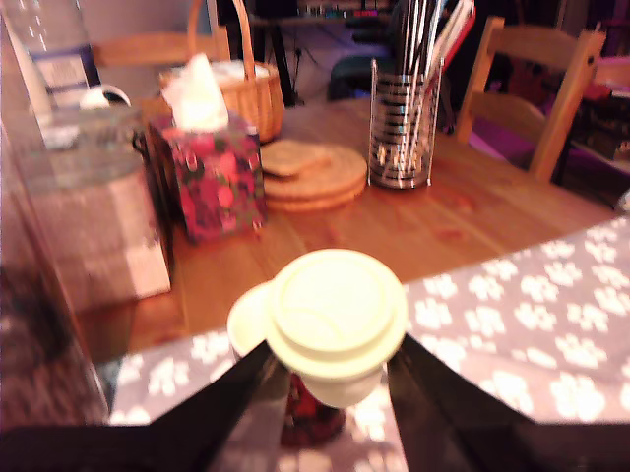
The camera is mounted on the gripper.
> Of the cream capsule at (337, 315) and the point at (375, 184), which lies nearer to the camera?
cream capsule at (337, 315)
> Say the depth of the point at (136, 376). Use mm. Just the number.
342
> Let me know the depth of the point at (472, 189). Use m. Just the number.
0.614
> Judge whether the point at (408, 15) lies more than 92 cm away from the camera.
No
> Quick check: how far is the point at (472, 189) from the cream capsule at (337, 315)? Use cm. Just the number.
55.7
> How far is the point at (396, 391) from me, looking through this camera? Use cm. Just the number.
11.1
